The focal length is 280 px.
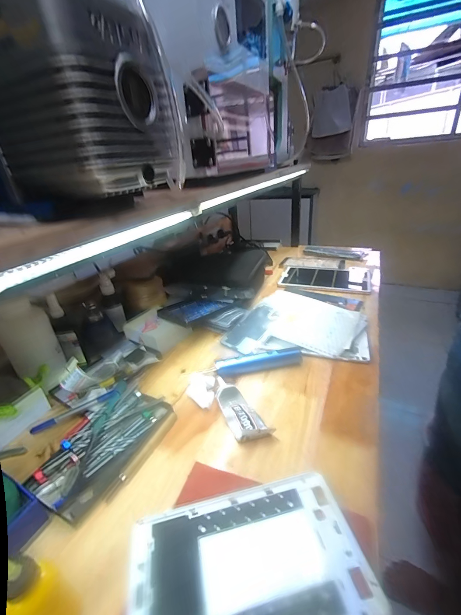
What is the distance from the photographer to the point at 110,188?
233 mm

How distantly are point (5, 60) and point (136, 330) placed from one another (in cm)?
44.6

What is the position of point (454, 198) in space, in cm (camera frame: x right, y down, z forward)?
(123.8, -60.4, 155.9)

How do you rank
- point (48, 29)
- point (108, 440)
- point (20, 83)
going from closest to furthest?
point (48, 29) < point (20, 83) < point (108, 440)

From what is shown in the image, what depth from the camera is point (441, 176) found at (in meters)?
1.576

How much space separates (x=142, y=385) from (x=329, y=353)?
0.335 m

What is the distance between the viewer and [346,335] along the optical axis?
0.541 metres

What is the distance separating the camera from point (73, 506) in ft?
1.014

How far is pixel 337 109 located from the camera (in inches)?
66.37

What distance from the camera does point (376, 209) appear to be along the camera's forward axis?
177.3cm

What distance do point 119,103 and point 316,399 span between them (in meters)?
0.424

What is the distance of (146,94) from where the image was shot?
9.29 inches

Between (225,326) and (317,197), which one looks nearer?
(225,326)

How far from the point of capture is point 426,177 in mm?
1622

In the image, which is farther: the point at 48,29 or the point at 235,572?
the point at 235,572

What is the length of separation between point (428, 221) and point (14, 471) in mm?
2041

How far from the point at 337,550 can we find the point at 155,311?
0.497 m

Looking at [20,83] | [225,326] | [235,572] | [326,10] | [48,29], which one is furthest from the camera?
[326,10]

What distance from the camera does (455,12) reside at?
1.530 metres

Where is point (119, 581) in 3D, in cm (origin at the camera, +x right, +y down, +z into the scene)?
(-10.1, 24.7, 25.5)

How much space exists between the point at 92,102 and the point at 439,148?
1.976 m

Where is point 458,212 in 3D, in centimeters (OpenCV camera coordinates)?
(125.1, -52.3, 154.7)

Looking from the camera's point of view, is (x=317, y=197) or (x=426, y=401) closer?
(x=426, y=401)
